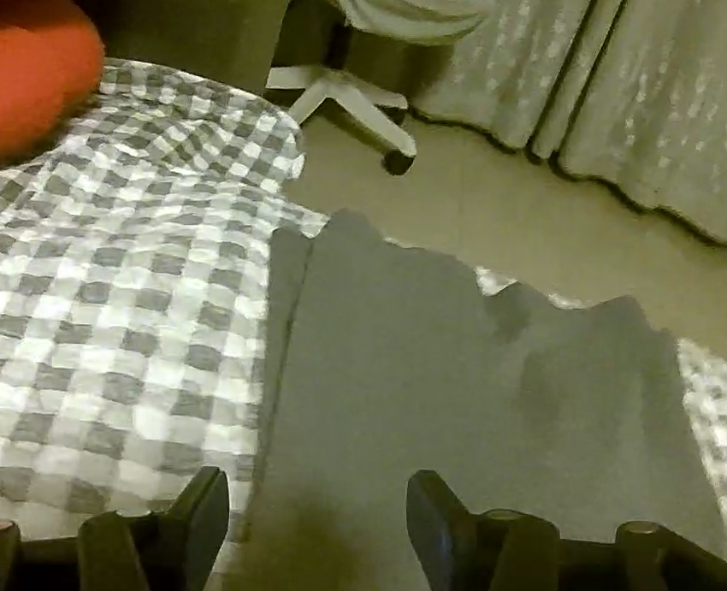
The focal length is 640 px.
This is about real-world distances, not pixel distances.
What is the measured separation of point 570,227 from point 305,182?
2.373ft

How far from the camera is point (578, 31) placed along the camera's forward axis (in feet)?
5.404

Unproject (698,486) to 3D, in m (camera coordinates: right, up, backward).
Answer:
(0.201, -0.109, -0.332)

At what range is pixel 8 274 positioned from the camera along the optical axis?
1.020 ft

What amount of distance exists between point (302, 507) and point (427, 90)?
1.698m

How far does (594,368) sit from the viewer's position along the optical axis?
388 mm

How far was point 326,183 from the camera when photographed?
137.6 cm

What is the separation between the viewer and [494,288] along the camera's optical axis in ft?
1.562

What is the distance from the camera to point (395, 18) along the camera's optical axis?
47.52 inches

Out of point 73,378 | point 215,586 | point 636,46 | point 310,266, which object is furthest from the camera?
point 636,46

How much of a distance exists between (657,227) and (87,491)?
1.947 m

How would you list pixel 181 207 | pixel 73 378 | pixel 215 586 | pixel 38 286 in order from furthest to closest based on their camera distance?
pixel 181 207 → pixel 38 286 → pixel 73 378 → pixel 215 586

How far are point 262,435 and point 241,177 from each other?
1.135ft

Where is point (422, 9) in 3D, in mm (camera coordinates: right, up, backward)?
(127, 582, -1212)

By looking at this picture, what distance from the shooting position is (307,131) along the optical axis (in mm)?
1553

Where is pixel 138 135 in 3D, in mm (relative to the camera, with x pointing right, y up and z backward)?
(-183, 134, -496)

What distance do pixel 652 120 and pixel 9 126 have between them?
1.769 m

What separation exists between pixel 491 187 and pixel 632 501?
1.397 metres

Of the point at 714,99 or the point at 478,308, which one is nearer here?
the point at 478,308

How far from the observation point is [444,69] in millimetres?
1763

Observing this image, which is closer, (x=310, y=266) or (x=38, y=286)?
(x=38, y=286)

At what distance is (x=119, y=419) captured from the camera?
264 millimetres
